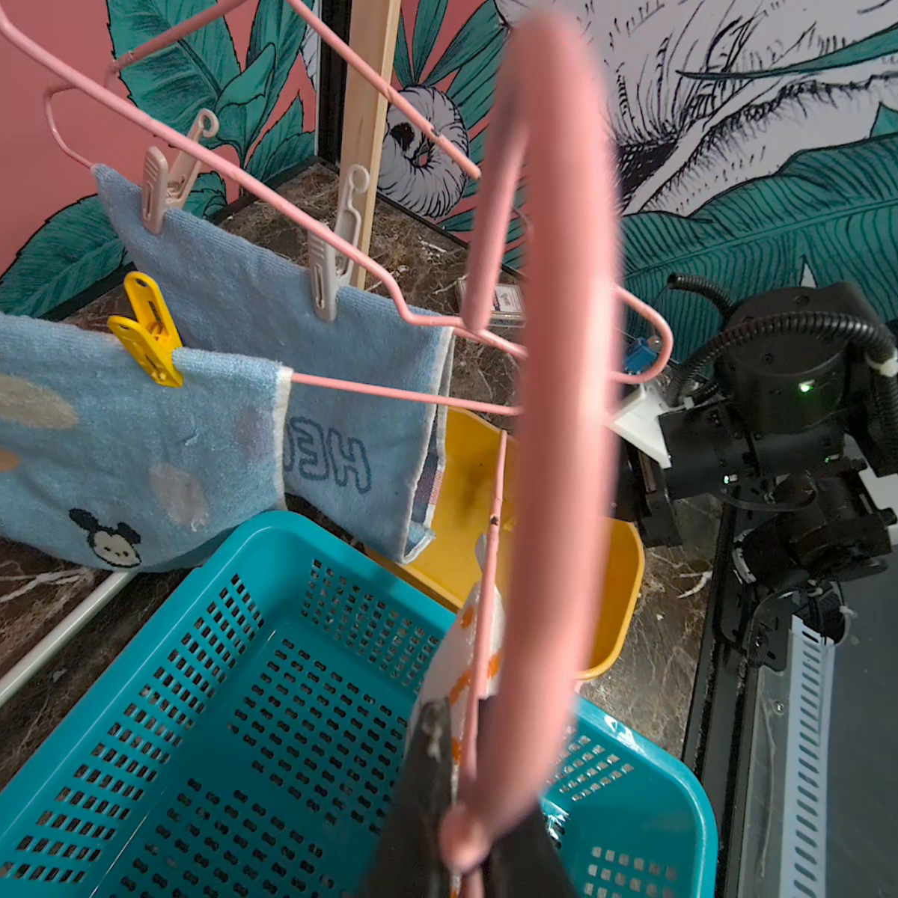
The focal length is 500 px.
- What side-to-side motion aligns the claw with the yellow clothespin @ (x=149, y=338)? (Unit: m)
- left by 0.128 m
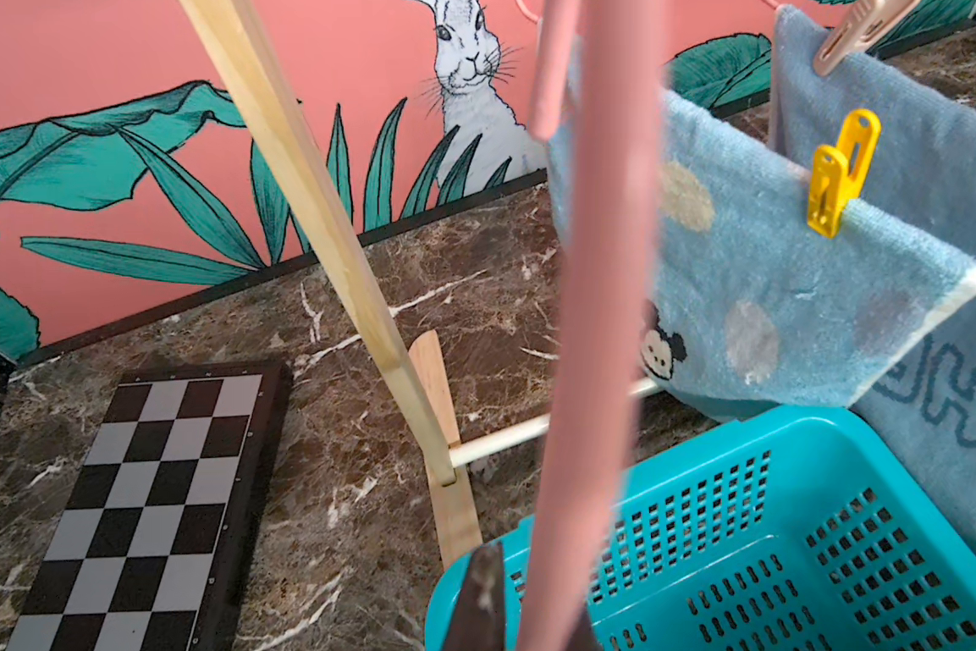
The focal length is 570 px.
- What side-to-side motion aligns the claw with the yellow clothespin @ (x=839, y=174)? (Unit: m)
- right by 0.125 m
